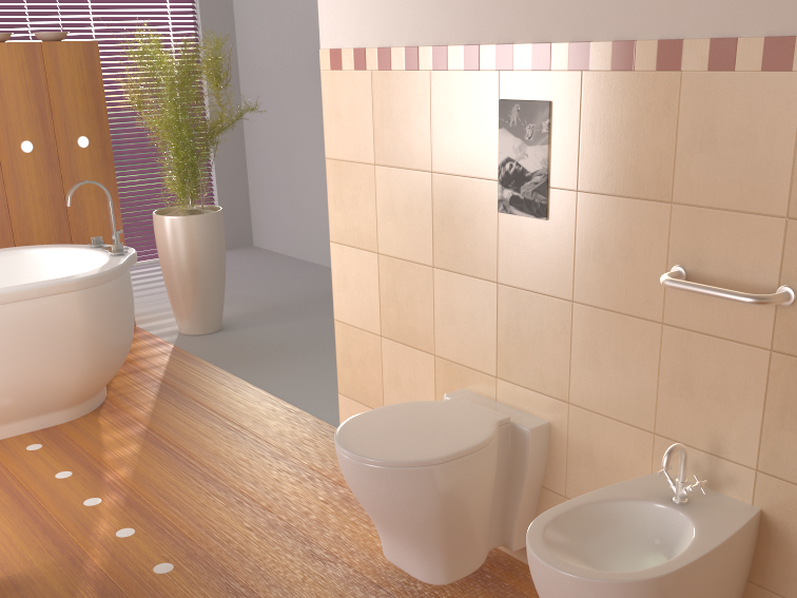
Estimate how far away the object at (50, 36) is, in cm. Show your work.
Opposite edges: (34, 36), (67, 36)
True size ≈ 16.7 cm
Apparent size = 67 - 34 = 33 px
Focal length ≈ 930 px
Distance from the camera = focal length × true size / apparent size = 930 × 16.7 / 33 = 470.6 cm
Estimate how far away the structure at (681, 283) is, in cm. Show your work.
Opposite edges: (662, 275), (794, 299)
True size ≈ 27.3 cm
Apparent size = √((794 - 662)² + (299 - 275)²) = 134 px
Distance from the camera = focal length × true size / apparent size = 930 × 27.3 / 134 = 189.5 cm
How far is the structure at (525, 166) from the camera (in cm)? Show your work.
Opposite edges: (525, 100), (522, 214)
True size ≈ 28.2 cm
Apparent size = √((525 - 522)² + (214 - 100)²) = 114 px
Distance from the camera = focal length × true size / apparent size = 930 × 28.2 / 114 = 230.1 cm
